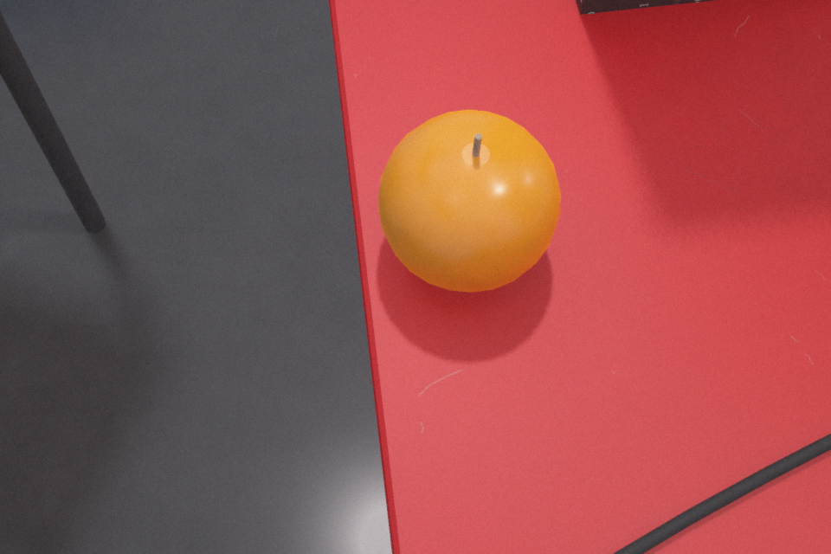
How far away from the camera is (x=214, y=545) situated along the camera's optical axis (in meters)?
1.08

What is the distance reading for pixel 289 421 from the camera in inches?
45.19

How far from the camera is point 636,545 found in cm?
32.3

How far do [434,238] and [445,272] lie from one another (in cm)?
1.4

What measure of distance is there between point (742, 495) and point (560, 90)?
18.1 centimetres

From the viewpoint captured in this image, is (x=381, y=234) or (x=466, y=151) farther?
(x=381, y=234)

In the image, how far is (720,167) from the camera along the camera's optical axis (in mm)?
399

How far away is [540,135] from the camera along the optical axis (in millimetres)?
404

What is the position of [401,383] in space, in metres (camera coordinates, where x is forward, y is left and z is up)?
(0.352, 0.005, -0.038)

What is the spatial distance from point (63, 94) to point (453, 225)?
117.1 centimetres

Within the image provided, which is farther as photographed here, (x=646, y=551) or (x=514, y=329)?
(x=514, y=329)

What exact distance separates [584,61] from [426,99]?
0.07m

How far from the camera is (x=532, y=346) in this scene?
36.0 cm

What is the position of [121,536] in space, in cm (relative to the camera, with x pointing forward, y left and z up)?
(108.2, 32.7, -28.8)

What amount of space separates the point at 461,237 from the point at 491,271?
0.71 inches

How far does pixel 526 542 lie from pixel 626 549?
3.3 centimetres

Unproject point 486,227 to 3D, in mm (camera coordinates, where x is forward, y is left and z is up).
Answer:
(322, -24, 16)

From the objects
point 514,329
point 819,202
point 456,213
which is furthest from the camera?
point 819,202

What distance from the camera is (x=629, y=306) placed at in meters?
0.37

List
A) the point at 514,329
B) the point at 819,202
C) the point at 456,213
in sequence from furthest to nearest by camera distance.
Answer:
the point at 819,202
the point at 514,329
the point at 456,213

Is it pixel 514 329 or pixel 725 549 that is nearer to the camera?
pixel 725 549

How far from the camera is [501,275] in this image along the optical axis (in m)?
0.34

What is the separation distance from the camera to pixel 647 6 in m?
0.43
